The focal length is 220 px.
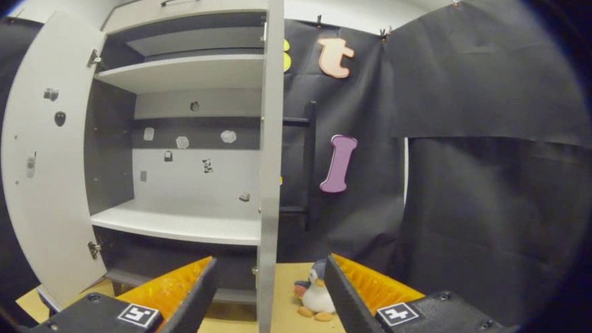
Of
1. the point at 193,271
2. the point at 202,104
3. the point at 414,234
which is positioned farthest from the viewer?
the point at 414,234

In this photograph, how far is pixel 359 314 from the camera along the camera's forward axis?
77 mm

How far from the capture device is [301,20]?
3.311 ft

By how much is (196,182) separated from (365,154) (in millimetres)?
806

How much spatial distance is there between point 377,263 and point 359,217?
356mm

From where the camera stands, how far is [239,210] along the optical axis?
2.374 ft

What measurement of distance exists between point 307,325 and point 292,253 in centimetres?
51.3

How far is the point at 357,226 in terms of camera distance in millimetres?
1088

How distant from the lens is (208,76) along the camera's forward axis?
523 mm

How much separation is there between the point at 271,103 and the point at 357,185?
0.970 meters

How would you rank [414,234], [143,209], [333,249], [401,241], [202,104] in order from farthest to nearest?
[333,249]
[401,241]
[414,234]
[202,104]
[143,209]

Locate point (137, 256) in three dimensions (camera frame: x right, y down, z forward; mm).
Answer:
(-538, 355, 543)

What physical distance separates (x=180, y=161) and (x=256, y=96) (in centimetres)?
36.3

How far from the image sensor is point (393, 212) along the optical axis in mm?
1085

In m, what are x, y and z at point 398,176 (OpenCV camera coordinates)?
(0.559, 0.053, 1.087)

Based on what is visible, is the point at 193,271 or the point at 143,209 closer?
the point at 193,271

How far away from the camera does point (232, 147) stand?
0.700 m

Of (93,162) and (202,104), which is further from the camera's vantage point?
(202,104)

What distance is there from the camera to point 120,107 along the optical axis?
1.702ft

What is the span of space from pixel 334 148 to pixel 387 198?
42.3 centimetres

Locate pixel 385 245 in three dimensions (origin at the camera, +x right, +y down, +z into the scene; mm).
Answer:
(515, 488, 1084)

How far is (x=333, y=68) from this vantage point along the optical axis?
40.34 inches
